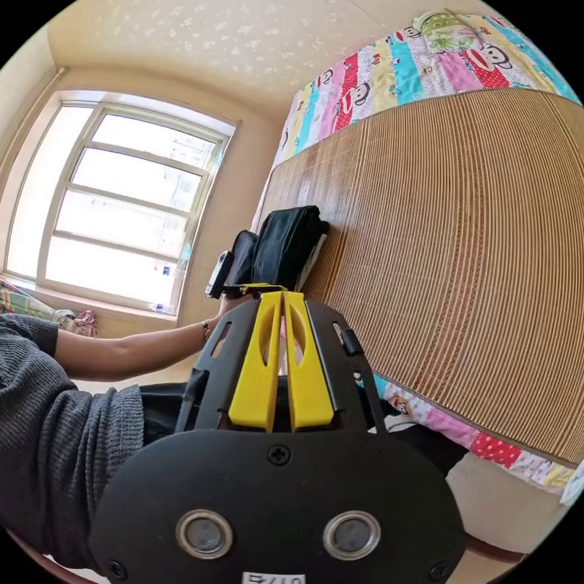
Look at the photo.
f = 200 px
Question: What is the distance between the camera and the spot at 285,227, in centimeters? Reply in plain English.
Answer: The distance between the lens and the spot at 285,227 is 61.1 centimeters.

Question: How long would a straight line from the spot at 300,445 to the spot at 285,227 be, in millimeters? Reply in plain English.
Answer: The spot at 300,445 and the spot at 285,227 are 615 millimeters apart.

